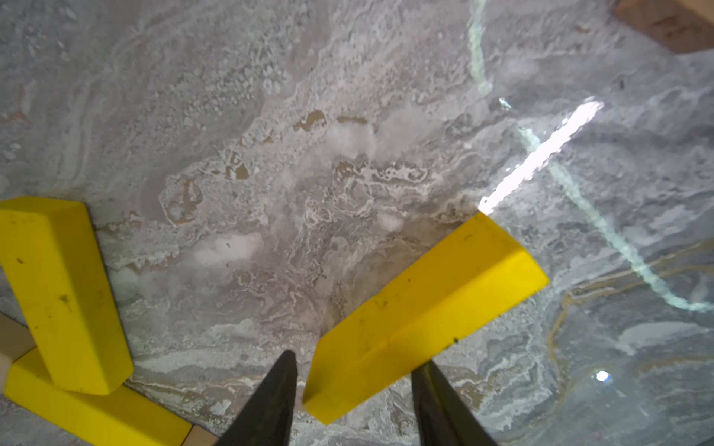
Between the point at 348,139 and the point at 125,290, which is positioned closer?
the point at 348,139

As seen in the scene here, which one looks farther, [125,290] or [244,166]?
[125,290]

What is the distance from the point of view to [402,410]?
0.13 meters

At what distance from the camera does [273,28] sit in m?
0.08

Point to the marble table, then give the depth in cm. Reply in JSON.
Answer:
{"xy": [309, 135], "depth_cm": 9.0}

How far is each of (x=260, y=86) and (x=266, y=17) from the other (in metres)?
0.02

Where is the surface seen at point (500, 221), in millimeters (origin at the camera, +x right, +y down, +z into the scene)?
(55, 1, 94)

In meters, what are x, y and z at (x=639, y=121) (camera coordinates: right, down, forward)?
(0.091, -0.029, 0.079)

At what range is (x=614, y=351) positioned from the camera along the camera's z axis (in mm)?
107

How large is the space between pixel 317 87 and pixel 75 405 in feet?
0.63

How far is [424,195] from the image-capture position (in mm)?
93

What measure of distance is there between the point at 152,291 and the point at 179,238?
3.4 cm

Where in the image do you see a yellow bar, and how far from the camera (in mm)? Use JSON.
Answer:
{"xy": [424, 309], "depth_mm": 76}

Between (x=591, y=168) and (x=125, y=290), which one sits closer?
(x=591, y=168)

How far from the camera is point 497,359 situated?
0.11 m

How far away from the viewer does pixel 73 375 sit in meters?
0.12

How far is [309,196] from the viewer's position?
97mm

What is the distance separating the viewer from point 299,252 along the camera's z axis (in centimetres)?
10.5

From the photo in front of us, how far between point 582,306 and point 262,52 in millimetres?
151
